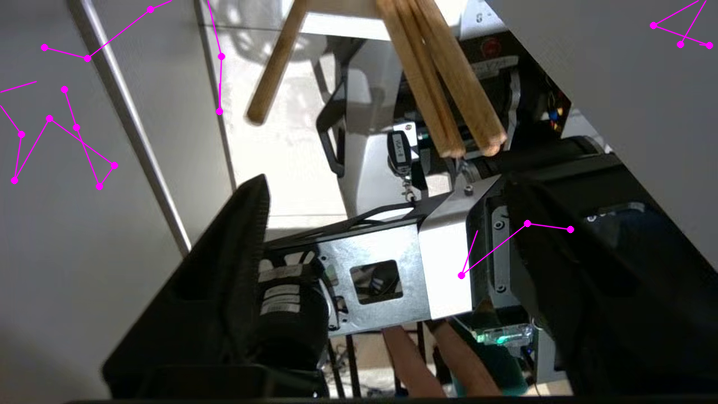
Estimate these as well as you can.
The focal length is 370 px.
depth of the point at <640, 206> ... 0.33 m
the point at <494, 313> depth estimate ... 0.46 m
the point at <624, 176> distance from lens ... 0.35 m
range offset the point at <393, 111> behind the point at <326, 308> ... 0.19 m
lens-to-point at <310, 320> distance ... 0.36 m
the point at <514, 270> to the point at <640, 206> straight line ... 0.14 m
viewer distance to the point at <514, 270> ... 0.41 m
